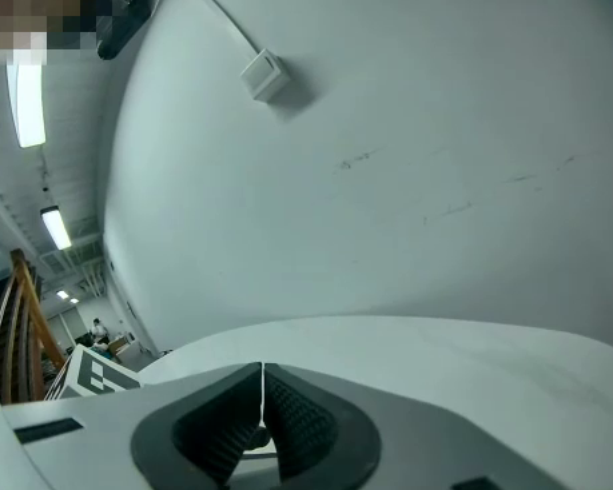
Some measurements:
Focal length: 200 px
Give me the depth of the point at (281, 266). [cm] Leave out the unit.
55.0
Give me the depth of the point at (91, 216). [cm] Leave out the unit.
193.6
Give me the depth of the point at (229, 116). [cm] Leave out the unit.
48.7
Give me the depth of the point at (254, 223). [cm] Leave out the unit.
55.3
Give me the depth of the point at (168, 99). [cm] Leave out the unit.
58.2
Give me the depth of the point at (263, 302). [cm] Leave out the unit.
63.1
